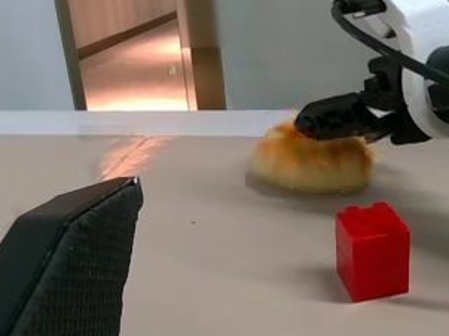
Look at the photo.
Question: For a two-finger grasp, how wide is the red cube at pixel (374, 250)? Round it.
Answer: 4 cm

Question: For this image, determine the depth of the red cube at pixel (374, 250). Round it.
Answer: 29 cm

